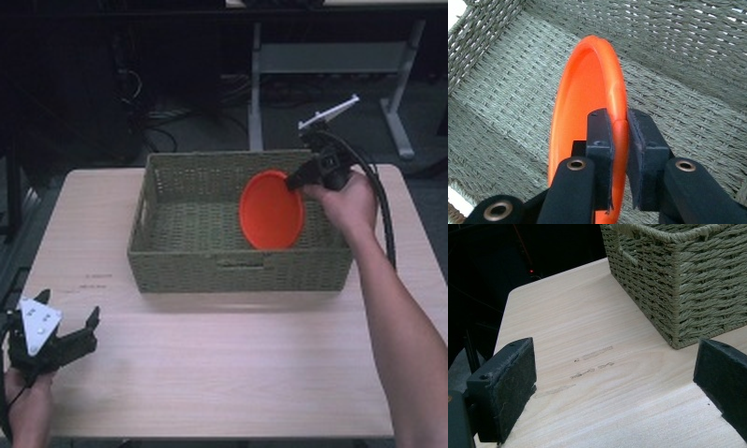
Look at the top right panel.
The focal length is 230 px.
Tell me the distance from the viewpoint to the basket near (473, 89).
Answer:
13.1 inches.
Would point (541, 156) be farther from the viewpoint than point (460, 218)?
Answer:
Yes.
How far apart are the basket near (473, 89) and point (460, 218) in real space, point to point?
Answer:
8.5 inches.
Measure how far point (705, 208) and point (459, 110) are from each other.
Answer:
13.7 inches.
